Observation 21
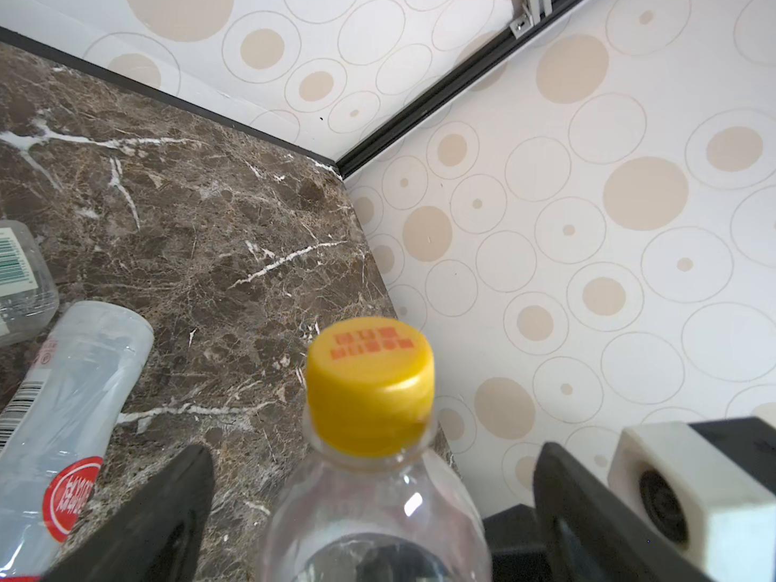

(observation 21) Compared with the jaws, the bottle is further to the left in the image.
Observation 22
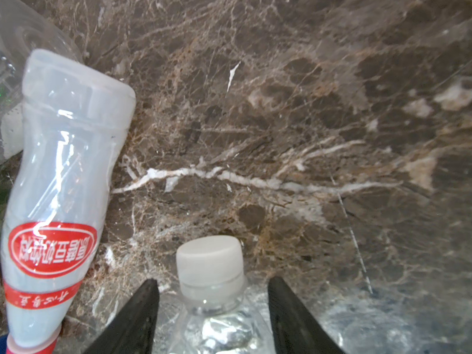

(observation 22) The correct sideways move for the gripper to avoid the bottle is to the right.
